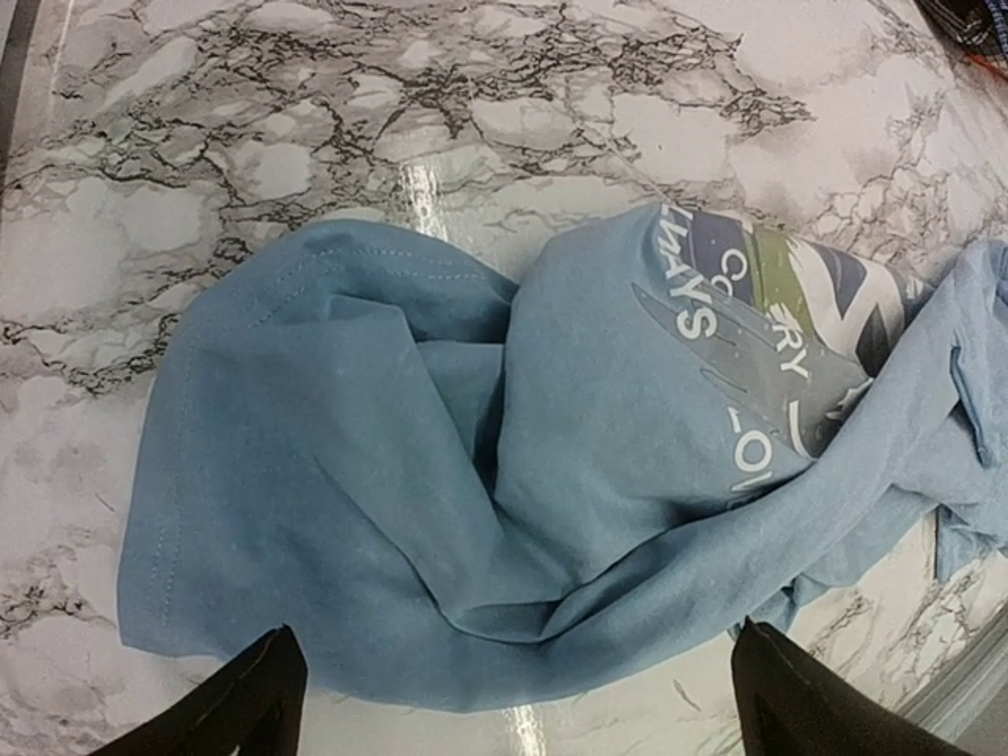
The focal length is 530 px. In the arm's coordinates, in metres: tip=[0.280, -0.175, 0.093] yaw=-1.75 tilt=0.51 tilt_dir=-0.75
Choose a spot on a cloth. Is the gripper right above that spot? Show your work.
Cloth: pixel (501, 495)
Spot straight below the gripper: (464, 573)
Offset right in the image ≈ 0.010 m
Offset up in the image ≈ 0.023 m
Image right, in the arm's axes = (cos(yaw), sin(yaw)) = (cos(-1.75), sin(-1.75)) = (-0.178, -0.984)
Image up, in the arm's axes = (-sin(yaw), cos(yaw)) = (0.984, -0.178)
Move = offset right × image right + offset up × image up = 0.010 × (-0.178, -0.984) + 0.023 × (0.984, -0.178) = (0.021, -0.014) m
New position = tip + move = (0.280, -0.175) + (0.021, -0.014) = (0.301, -0.189) m
Length of the move = √(0.021² + (-0.014)²) = 0.025 m
Lined up (within 0.02 m)? 0.025 ≥ 0.02, so no
